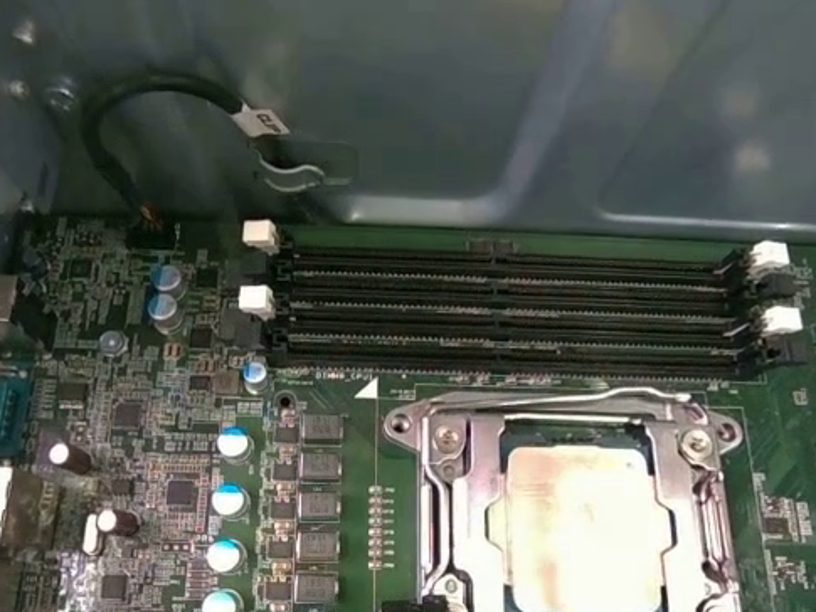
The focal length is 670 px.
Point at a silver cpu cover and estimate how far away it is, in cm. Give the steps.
Location: (577, 545)
Edge pixels: (420, 540), (729, 534)
Size in the image = √((729 - 420)² + (540 - 534)²) = 309 px
Real size ≈ 8.3 cm
Depth = focal length × real size / size in the image = 670 × 8.3 / 309 = 18.0 cm
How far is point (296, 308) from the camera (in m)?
0.191
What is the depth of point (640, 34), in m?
0.137
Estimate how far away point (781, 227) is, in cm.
20.6
